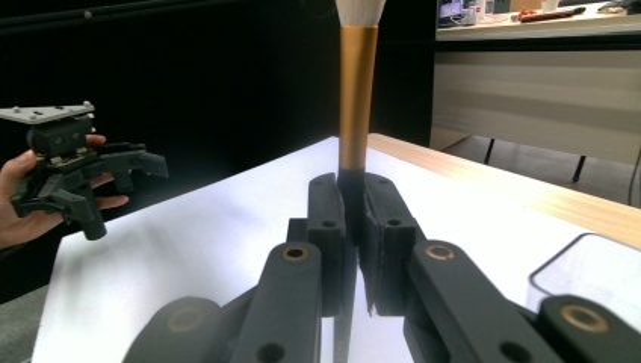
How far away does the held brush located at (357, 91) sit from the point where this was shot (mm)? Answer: 82 millimetres
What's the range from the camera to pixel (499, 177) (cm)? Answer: 47.6 centimetres
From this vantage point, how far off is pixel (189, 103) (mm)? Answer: 1264 millimetres
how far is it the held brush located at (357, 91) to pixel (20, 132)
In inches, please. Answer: 51.9 inches
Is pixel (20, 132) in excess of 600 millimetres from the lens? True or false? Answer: true
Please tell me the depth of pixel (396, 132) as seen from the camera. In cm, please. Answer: 157.1 centimetres
